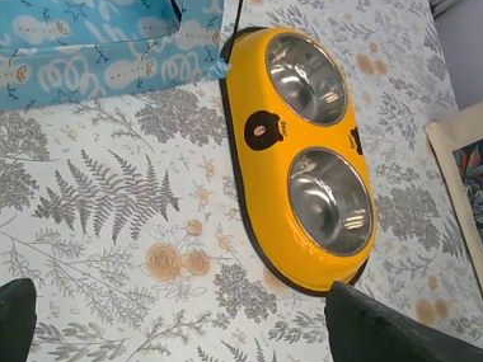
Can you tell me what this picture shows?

A double pet-style feeder with two shiny metal bowls sits on a floral-patterned surface, with a patterned fabric item at the top left, part of a framed-looking item at the right, and dark gripper fingers at the bottom corners.

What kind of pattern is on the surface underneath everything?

It has a botanical print of ferns, leafy sprigs and flowers.

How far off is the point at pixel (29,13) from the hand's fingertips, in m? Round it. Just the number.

0.45

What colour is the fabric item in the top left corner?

It is light blue with white designs.

